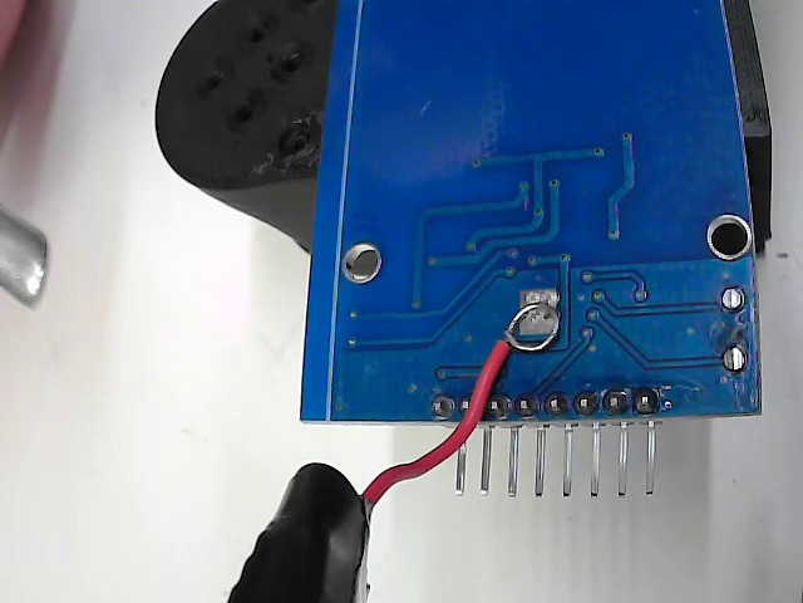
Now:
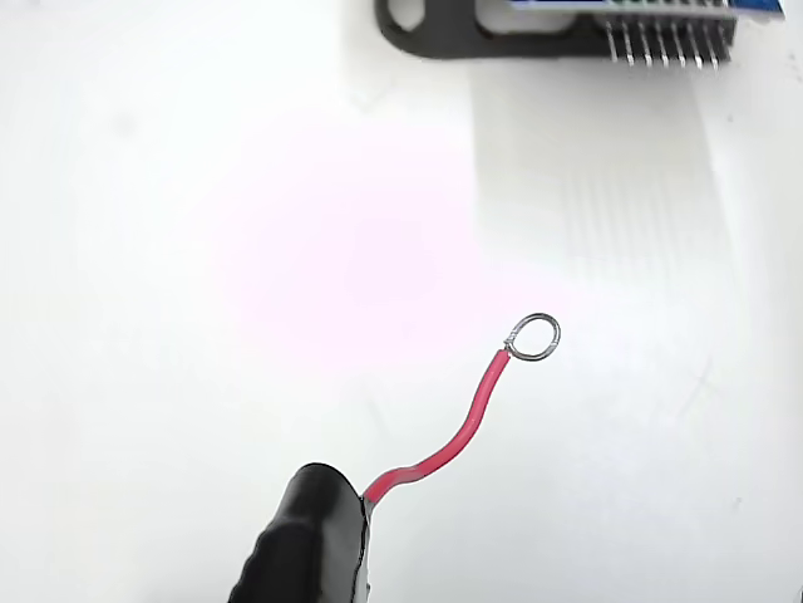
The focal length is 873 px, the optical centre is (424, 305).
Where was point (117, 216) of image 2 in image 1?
[50, 482]
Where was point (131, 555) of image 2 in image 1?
out of view
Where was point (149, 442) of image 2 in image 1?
out of view
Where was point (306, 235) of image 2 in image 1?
[205, 539]
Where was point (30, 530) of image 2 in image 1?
out of view
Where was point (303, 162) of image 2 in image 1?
[197, 440]
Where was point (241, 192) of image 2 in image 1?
[146, 473]
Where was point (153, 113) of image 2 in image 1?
[66, 349]
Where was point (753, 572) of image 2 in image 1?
out of view
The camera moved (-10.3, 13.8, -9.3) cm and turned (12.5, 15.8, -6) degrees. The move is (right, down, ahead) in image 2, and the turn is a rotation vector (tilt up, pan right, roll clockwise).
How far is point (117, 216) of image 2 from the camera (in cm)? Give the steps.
Match in image 1: (50, 482)
Lens distortion: too large to triangulate
Estimated depth ≈ 31.5 cm
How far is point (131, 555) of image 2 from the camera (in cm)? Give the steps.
Match in image 1: out of view, so can't triangulate
Estimated depth ≈ 25.1 cm
